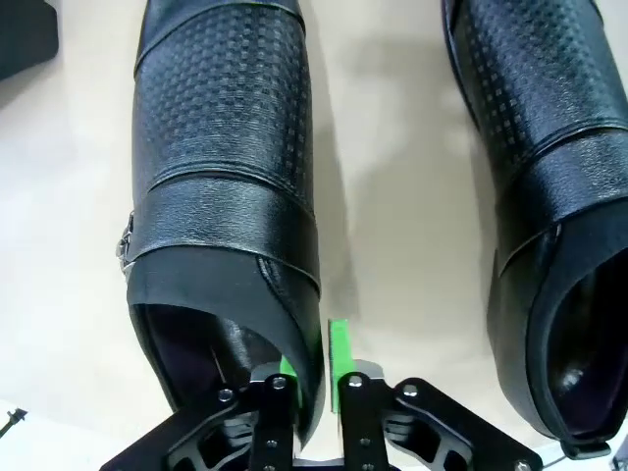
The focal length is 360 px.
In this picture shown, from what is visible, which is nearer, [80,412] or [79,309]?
[79,309]

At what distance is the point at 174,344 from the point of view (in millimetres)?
129

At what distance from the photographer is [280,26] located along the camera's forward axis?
126 millimetres

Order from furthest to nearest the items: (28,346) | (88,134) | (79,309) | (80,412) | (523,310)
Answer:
(80,412) > (28,346) > (79,309) > (88,134) > (523,310)

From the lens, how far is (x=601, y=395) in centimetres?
11.2

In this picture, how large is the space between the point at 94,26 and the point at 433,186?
222mm

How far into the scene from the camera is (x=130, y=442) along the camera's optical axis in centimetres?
30.3

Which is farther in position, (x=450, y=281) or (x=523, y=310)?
(x=450, y=281)

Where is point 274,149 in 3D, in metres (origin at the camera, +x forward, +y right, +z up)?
(0.119, -0.014, 0.032)

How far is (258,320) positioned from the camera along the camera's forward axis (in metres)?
0.098

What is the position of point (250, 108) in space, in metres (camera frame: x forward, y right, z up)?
(0.119, -0.023, 0.047)

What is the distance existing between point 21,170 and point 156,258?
0.712 feet

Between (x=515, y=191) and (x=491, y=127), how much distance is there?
1.20 inches

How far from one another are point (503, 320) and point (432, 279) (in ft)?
0.214

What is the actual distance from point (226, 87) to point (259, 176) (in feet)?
0.128

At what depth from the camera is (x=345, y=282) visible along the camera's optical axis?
0.198 m

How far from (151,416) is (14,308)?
17.9 centimetres

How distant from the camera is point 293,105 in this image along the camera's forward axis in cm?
12.9

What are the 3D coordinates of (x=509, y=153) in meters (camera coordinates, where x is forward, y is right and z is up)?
(0.114, 0.071, 0.032)

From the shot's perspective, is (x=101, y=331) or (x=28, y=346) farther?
(x=28, y=346)

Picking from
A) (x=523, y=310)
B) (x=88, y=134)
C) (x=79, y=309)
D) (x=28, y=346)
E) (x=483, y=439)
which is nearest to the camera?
(x=483, y=439)

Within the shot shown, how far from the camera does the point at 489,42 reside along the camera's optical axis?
108mm

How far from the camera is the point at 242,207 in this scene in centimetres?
10.4
